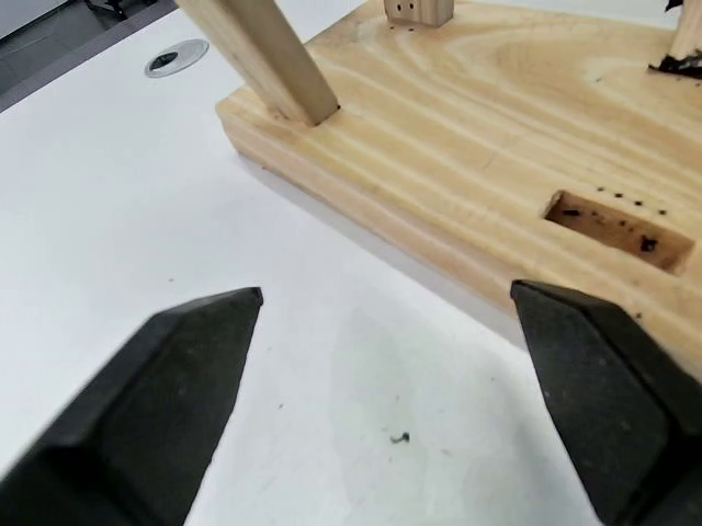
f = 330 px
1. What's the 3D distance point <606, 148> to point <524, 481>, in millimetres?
The distance is about 134 millimetres.
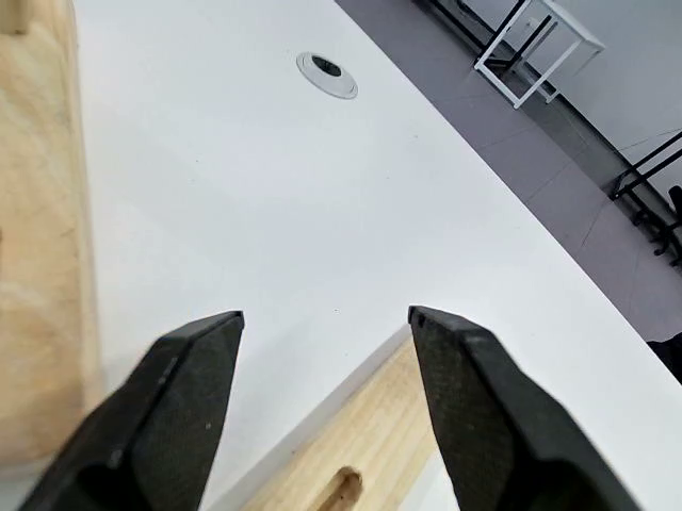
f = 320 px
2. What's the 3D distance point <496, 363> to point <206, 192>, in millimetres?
The distance is about 182 millimetres.
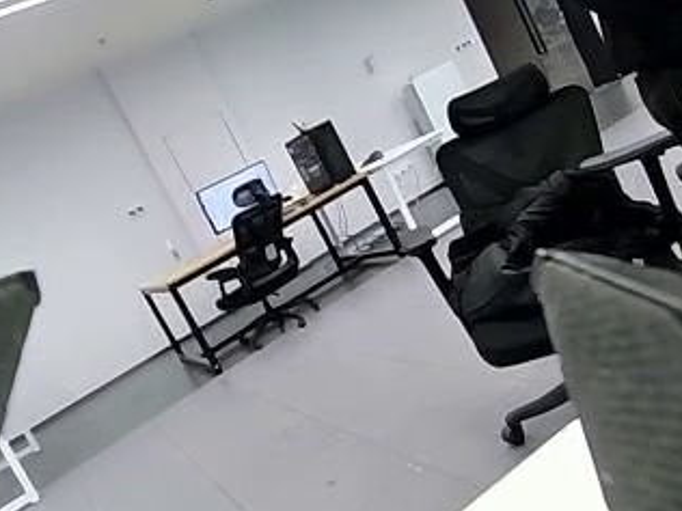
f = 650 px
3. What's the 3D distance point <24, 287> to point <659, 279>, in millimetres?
The distance is about 80 millimetres.
